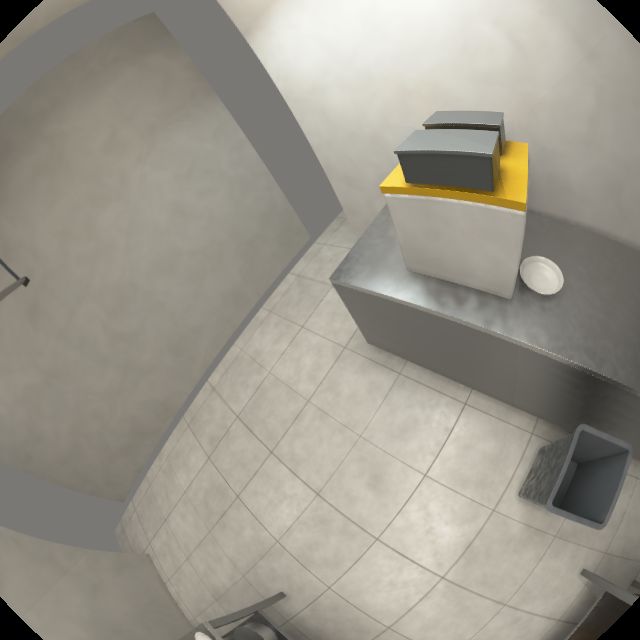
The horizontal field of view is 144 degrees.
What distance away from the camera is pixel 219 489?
2.040 meters

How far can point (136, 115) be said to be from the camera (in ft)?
4.757

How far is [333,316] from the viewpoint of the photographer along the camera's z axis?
2.653 meters

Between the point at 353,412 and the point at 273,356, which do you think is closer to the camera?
the point at 353,412

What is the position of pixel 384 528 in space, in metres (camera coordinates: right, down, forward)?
(0.460, 1.488, 1.352)

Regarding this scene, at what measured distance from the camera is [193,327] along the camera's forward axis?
2.791m

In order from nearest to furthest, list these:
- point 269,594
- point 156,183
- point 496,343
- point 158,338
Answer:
point 496,343 → point 269,594 → point 156,183 → point 158,338

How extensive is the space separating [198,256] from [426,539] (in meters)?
3.352

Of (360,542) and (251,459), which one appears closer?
(360,542)

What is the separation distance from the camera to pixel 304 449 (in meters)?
1.977

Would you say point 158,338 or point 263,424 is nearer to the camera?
point 263,424

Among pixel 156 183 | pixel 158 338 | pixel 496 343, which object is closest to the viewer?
pixel 496 343

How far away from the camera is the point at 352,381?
2.155 metres

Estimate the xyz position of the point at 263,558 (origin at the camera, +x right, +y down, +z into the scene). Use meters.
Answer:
(-0.489, 2.062, 1.479)

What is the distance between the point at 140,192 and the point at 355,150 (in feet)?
6.764

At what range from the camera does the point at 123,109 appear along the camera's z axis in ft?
4.327

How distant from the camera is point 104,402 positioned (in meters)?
2.102

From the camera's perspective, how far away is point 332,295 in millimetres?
2827

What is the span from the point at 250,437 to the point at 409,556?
178.0cm

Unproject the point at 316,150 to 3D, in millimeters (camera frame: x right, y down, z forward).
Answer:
(-32, -1530, 1951)

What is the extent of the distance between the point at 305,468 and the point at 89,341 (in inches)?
97.80

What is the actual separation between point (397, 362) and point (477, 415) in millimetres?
808

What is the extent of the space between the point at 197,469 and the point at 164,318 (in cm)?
173.7
